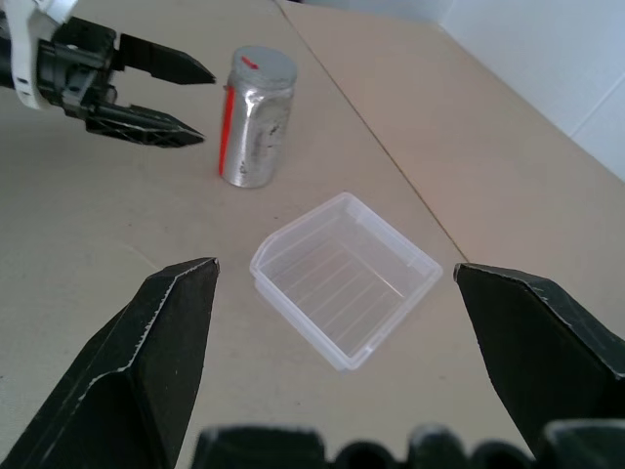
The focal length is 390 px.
Please report the distance between the lens and the spot at (x=160, y=61). (Unit: inches) Answer: 12.3 in
how far away is the spot at (x=43, y=21) from the spot at (x=66, y=50)
(Unit: inches) Answer: 0.7 in
In this picture, how far from the camera is the spot at (x=66, y=50)? (Unit: inches) Answer: 9.1 in
Along the camera's viewing axis, how much farther is the spot at (x=284, y=416) than the spot at (x=161, y=278)? (Unit: inches) Answer: 6.3 in
I need to know: is the spot at (x=376, y=380) nearer the camera than the spot at (x=35, y=22) is? True or false? Answer: false
the spot at (x=43, y=21) further than 4 in from cam
True or false? Answer: true
